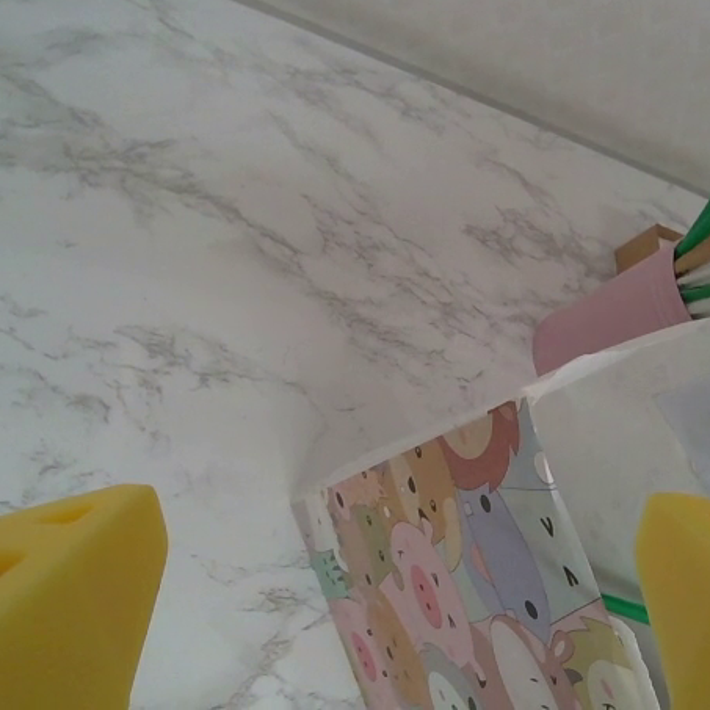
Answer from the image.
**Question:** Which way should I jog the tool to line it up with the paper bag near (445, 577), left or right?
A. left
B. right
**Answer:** B.

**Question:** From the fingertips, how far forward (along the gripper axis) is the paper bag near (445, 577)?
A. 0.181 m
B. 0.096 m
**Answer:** B.

